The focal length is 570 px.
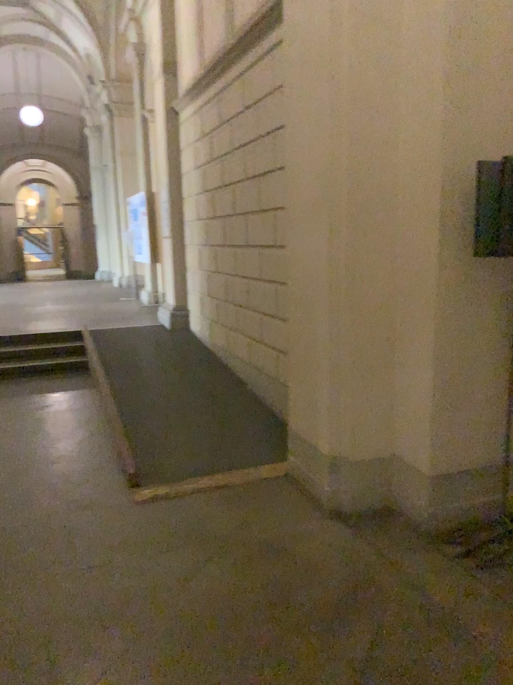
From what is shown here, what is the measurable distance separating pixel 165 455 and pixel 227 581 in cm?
145

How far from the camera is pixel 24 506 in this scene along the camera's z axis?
3.25 metres

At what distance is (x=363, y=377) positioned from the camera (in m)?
3.01

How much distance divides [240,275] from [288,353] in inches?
69.8

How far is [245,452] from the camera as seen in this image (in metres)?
3.91

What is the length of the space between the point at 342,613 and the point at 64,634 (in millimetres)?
1101

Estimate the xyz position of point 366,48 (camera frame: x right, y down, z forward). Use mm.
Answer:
(536, -1387, 2738)

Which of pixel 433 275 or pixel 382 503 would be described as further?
pixel 382 503

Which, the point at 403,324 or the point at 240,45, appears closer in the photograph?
the point at 403,324

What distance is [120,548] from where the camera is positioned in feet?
9.16

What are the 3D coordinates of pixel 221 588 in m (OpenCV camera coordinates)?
(-0.15, 1.10, 2.46)

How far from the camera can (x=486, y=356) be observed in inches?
111

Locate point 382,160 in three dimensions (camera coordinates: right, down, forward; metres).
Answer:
(0.63, -0.86, 2.80)

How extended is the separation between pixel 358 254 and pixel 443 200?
1.59 ft

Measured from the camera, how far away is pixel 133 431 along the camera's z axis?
13.8 feet

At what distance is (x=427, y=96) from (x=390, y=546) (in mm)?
2115

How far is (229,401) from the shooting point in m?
4.81

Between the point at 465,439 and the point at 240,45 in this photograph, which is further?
the point at 240,45

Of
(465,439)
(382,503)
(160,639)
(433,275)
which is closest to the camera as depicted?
(160,639)

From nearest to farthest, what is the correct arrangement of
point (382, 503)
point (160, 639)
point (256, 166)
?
point (160, 639) < point (382, 503) < point (256, 166)

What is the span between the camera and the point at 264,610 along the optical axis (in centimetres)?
232

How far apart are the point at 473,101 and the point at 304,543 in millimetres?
2237

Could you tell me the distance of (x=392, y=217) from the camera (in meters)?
2.81
